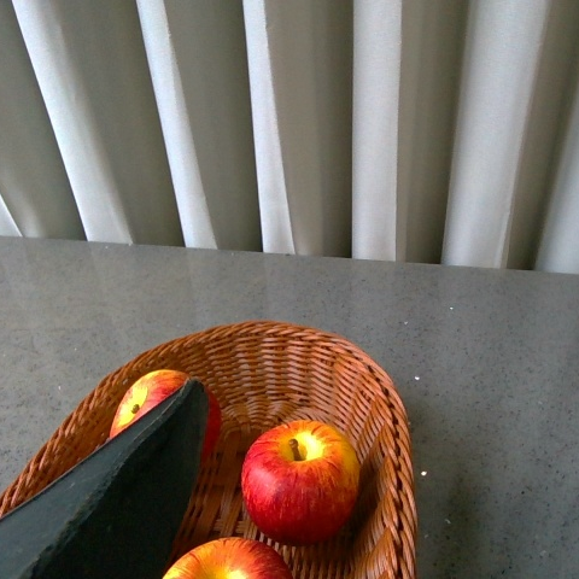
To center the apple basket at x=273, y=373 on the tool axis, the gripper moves 8.1 centimetres to the left and 20.7 centimetres down.
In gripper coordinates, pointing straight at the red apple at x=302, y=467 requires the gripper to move down.
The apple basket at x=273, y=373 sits 34.3 centimetres from the gripper's fingertips.
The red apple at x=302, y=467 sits 19.8 centimetres from the gripper's fingertips.
